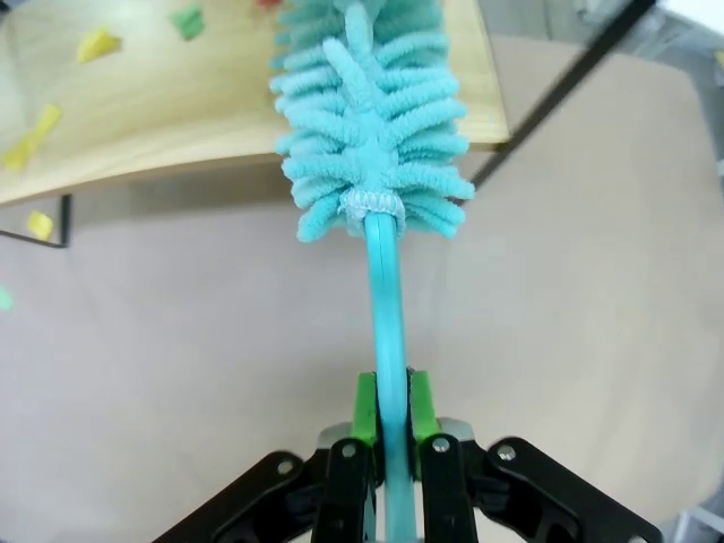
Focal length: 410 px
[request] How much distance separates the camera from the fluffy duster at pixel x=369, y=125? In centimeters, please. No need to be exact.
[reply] 13 cm
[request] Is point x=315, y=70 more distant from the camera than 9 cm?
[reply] yes
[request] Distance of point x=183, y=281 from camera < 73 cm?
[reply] yes
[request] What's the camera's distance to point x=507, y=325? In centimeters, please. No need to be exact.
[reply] 37 cm
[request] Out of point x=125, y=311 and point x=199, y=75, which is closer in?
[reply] point x=199, y=75
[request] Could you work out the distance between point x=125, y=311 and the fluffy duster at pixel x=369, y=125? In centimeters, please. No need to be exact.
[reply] 33 cm
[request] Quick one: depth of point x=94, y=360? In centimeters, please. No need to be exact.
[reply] 35 cm
